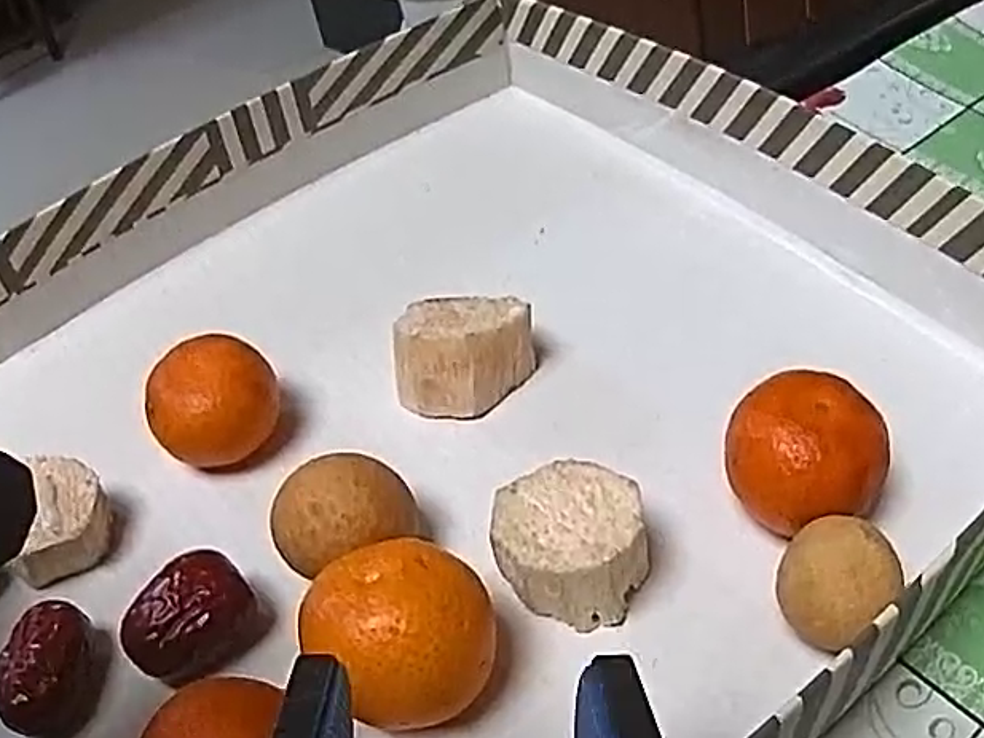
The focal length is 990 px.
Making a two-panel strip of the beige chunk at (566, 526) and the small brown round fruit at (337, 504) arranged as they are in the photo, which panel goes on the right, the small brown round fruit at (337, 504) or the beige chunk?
the beige chunk
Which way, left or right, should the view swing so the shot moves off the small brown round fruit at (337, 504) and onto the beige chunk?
right
